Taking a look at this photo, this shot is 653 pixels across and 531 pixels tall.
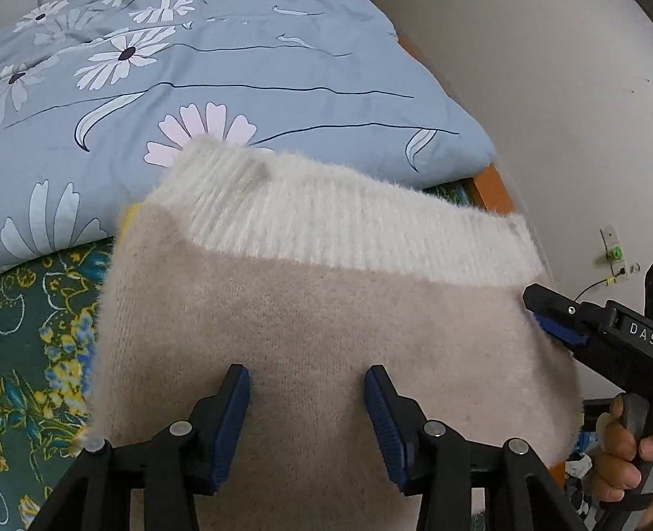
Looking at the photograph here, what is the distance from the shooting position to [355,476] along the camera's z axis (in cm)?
10.0

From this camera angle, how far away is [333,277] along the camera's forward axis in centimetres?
14.5

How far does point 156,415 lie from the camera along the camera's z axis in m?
0.090

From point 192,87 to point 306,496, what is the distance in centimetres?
36.0

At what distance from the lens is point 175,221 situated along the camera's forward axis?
12.9 cm

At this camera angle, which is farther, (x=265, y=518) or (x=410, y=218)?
(x=410, y=218)

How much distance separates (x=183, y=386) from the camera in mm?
100

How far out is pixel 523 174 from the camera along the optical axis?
117.3cm

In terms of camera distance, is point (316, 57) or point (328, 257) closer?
point (328, 257)

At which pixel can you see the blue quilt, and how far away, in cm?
[210,85], 26.7 cm

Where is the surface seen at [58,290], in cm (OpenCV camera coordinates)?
(-26.4, 1.6, 20.3)

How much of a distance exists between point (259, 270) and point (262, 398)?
0.058 metres

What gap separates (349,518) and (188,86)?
38.1 cm

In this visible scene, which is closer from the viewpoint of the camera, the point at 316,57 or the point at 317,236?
the point at 317,236

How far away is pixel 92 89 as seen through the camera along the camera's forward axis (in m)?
0.215

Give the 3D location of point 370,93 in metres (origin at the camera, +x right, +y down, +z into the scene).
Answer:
(0.061, -0.228, 0.342)

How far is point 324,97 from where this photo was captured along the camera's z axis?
0.314 m

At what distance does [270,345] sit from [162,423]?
5.6 cm

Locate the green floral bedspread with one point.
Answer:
(12, 376)

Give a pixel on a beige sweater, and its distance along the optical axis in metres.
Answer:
(306, 331), 0.127 metres
